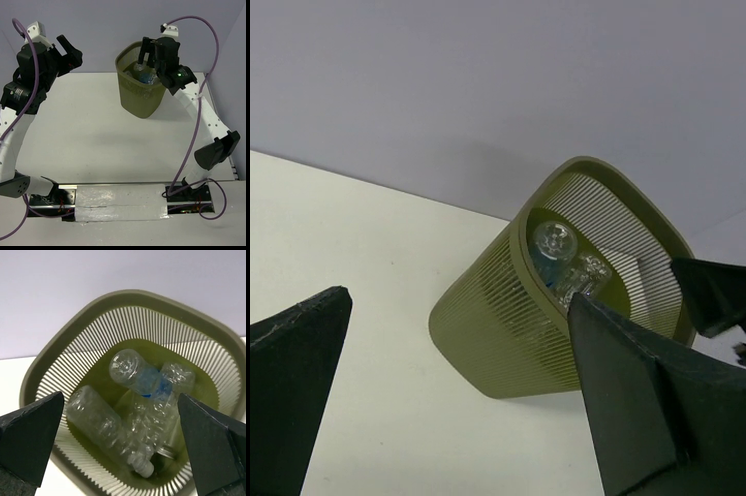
the bin at [495, 331] offset from the fingertips along pointing direction = 6.2 inches
required lateral move for the bin at [495, 331] = Right
